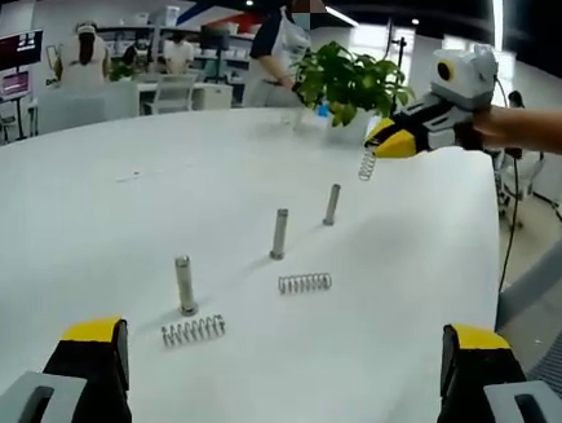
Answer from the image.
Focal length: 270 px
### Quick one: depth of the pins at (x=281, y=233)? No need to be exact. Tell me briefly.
11 inches from the camera.

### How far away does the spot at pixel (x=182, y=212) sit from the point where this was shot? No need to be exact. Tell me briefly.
About 14 inches from the camera.

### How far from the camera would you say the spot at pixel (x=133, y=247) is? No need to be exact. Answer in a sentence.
The spot at pixel (x=133, y=247) sits about 11 inches away.

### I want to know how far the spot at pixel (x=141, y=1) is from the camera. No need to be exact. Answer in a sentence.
The camera is 137 inches from the spot at pixel (x=141, y=1).

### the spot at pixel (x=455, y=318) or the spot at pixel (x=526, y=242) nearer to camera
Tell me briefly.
Closer: the spot at pixel (x=455, y=318)

